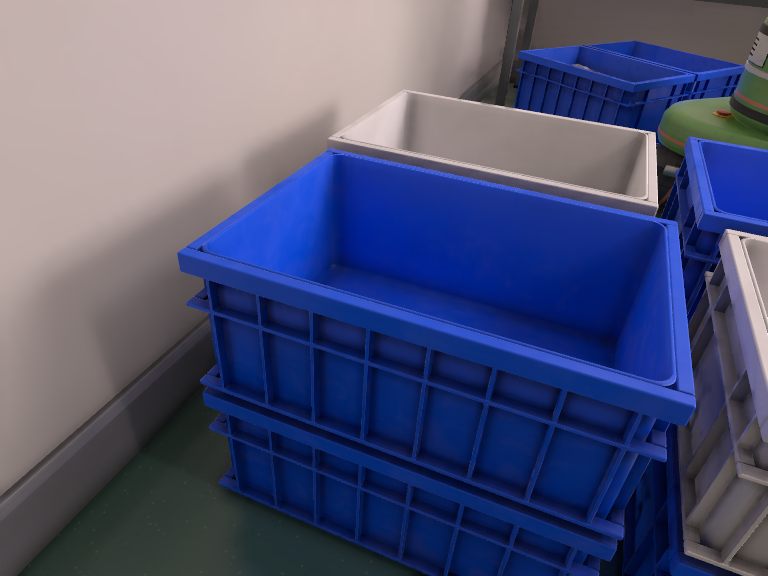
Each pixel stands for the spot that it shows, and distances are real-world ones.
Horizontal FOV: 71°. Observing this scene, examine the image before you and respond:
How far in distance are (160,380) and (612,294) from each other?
607 millimetres

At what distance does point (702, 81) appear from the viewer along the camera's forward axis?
170.4cm

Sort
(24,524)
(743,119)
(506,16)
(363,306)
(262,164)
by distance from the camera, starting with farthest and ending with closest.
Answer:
(506,16)
(743,119)
(262,164)
(24,524)
(363,306)

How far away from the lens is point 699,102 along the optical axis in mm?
1451

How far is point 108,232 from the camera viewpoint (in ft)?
2.004

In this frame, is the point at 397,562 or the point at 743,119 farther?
the point at 743,119

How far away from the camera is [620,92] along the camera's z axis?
1543 mm

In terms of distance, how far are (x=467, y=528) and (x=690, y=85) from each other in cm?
168.3

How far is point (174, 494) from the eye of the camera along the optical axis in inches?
27.29

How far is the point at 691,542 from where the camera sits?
46.7 cm

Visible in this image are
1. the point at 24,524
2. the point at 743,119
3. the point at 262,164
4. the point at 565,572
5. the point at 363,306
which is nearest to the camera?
the point at 363,306

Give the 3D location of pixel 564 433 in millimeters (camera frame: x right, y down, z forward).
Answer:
(149, 120, 447)

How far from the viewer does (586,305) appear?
2.276 feet

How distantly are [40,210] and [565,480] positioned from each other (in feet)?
1.805

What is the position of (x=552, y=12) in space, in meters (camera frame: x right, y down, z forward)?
(0.733, -1.199, 2.361)

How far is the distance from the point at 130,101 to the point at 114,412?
37.6 cm

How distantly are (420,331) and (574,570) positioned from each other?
29.2 cm

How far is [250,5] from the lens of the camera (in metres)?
0.737

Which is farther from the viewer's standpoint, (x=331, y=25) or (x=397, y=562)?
(x=331, y=25)

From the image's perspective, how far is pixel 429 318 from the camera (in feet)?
1.442

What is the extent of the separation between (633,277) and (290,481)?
0.477m

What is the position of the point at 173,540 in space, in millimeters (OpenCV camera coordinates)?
(-250, 299, 644)

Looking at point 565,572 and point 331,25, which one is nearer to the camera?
point 565,572
